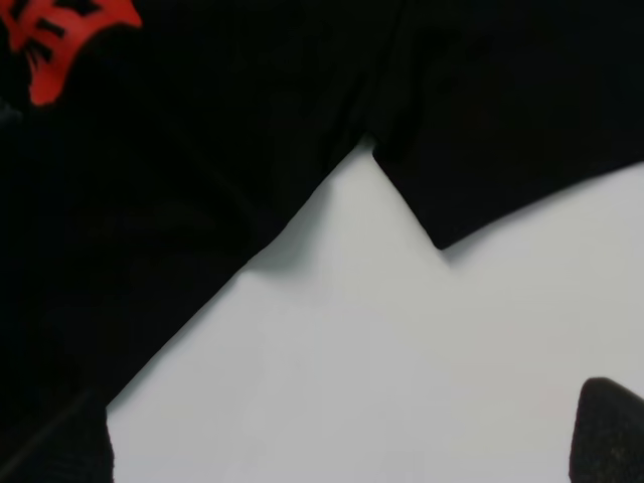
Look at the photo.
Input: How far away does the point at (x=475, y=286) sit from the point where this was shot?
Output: roughly 0.299 m
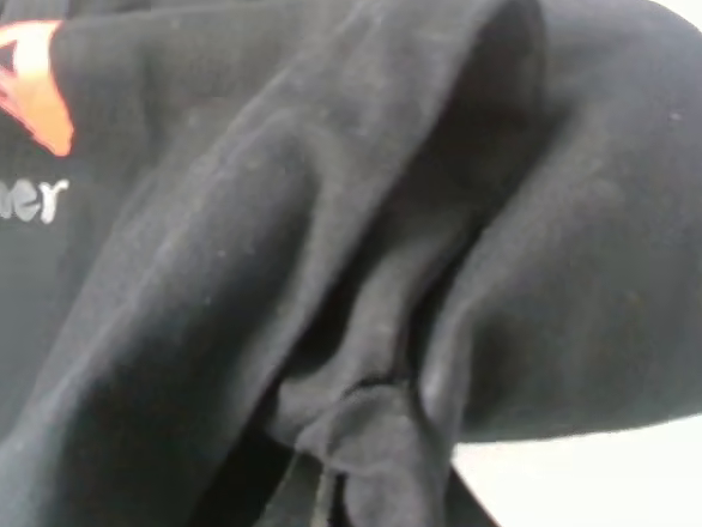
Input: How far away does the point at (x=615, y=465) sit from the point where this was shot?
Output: roughly 0.152 m
